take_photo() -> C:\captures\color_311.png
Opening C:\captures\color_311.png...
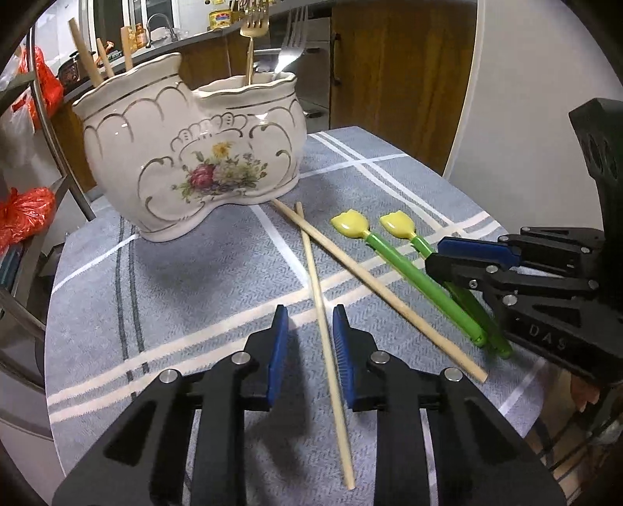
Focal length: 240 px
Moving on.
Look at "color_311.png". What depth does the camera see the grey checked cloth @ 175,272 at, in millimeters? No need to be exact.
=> 150 mm
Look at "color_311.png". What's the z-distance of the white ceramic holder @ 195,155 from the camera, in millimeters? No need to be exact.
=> 133 mm
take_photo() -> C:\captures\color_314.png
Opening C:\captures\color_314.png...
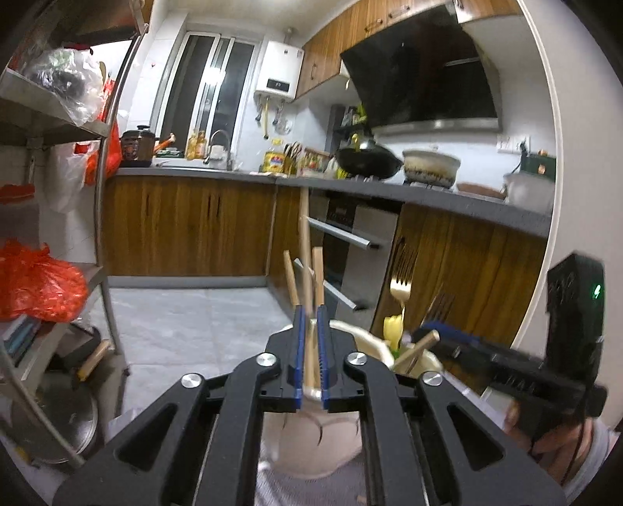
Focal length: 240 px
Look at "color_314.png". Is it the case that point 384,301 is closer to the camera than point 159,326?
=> yes
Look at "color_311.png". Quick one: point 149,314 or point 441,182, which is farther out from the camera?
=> point 441,182
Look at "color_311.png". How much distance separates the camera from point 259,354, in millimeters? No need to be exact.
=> 81 mm
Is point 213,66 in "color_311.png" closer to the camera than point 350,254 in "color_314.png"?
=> no
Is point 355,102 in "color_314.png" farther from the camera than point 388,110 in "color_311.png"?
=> yes
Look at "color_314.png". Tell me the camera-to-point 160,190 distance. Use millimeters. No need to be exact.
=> 1191 mm
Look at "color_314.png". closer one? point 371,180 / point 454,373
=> point 454,373
